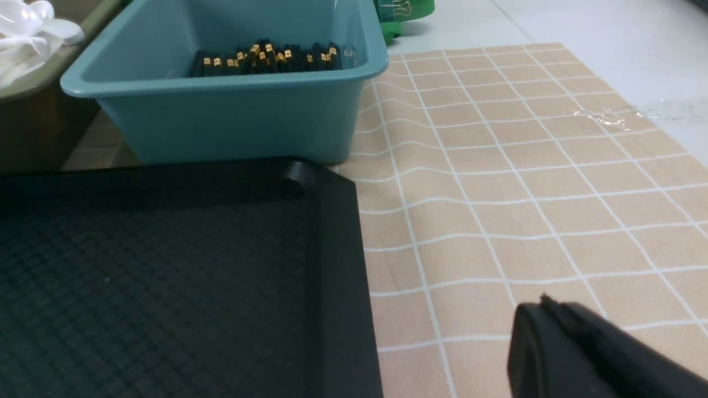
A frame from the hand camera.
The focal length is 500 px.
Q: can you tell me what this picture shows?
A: a black tray and a blue-green bin holding a bunch of dark items with gold-coloured ends sit on a beige and white gridded cloth, with part of a dark gripper in the lower right corner.
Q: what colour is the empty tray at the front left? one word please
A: black
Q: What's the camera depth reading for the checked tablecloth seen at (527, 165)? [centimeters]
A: 40.1 cm
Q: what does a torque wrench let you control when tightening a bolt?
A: how much torque is applied
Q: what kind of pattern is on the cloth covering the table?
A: it has a grid of white lines on a beige background.
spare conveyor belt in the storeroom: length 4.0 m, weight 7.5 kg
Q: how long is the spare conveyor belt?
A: 4.0 m
